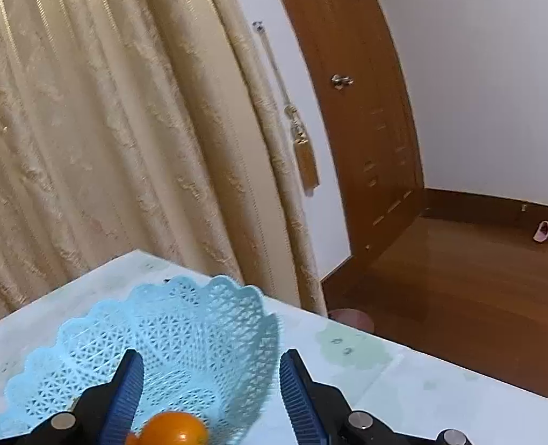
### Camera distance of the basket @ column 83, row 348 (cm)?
23.9 cm.

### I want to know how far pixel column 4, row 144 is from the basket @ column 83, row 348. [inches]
22.6 in.

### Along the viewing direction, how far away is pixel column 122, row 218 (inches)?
30.5 in.

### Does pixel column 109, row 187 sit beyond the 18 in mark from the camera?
Yes.

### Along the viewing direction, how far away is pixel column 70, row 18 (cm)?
57.2 cm.

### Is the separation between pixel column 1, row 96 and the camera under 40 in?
Yes.

